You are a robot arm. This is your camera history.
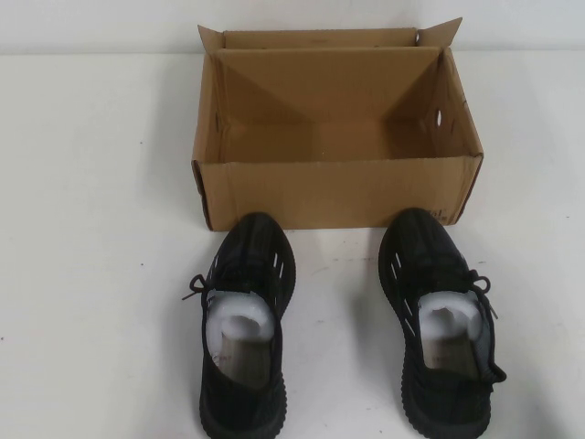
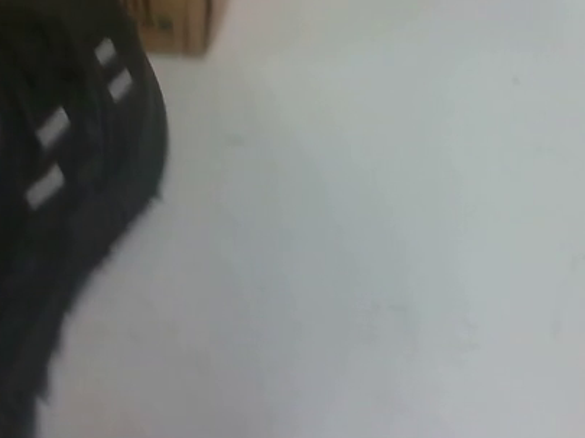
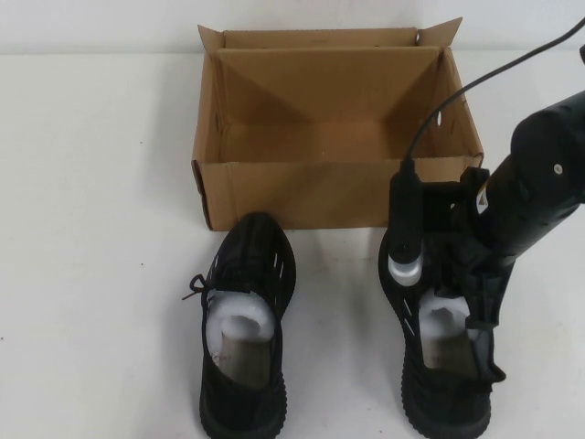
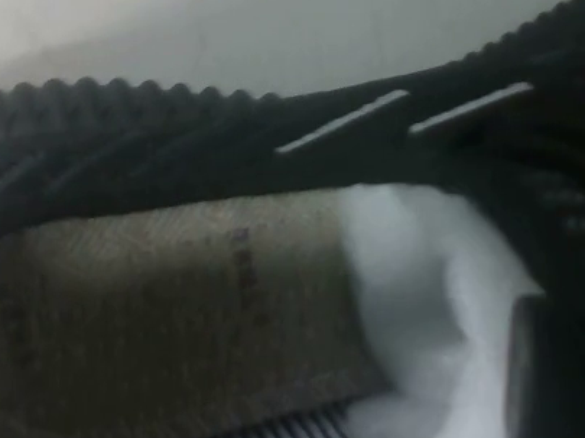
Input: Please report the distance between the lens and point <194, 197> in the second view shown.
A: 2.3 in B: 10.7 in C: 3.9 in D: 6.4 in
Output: B
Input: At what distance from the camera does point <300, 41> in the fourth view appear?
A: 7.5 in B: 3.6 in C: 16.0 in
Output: A
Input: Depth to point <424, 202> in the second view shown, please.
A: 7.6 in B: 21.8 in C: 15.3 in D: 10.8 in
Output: D
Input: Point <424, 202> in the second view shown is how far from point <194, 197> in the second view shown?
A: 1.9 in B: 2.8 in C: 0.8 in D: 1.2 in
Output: B
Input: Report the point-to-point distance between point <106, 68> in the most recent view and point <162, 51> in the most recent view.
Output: 0.5 in
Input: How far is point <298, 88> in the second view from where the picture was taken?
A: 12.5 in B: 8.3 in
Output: A
